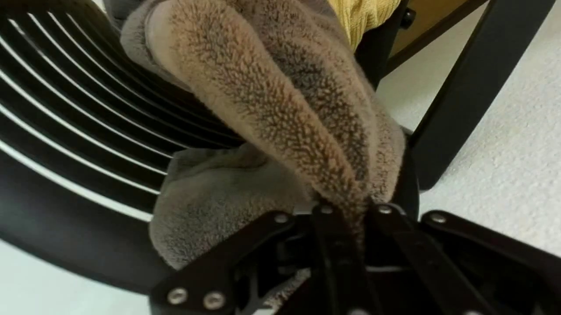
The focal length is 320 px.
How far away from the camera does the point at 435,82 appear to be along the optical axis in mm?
684

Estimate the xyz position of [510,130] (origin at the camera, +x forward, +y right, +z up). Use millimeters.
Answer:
(393, 282, 36)

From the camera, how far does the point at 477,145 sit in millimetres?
408

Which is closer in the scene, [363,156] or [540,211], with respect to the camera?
[363,156]

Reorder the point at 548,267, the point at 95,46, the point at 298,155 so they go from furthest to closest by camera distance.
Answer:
the point at 95,46, the point at 298,155, the point at 548,267

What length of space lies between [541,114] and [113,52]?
0.523 m

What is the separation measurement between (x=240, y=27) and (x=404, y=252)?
0.355 feet

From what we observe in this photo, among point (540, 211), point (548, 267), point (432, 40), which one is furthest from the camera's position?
point (432, 40)

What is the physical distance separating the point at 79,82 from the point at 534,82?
1.852 ft

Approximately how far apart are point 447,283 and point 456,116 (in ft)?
1.081

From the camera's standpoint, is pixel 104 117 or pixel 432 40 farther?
pixel 432 40

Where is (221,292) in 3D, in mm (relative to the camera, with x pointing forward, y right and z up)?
(86, -16, -36)

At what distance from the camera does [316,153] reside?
0.133m

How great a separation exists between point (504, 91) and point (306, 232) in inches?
18.71

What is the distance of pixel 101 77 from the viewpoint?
1.206ft

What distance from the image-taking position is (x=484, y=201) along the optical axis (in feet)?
1.117

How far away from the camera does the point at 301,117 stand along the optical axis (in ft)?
0.439

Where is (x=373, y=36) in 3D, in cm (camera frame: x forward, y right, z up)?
(53.8, 15.6, 20.5)

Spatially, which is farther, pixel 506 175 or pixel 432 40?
pixel 432 40

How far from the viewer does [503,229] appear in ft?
0.999

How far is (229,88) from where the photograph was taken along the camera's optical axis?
5.40 inches

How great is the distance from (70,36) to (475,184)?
1.609 ft

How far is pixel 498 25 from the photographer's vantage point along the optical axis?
1.062 ft
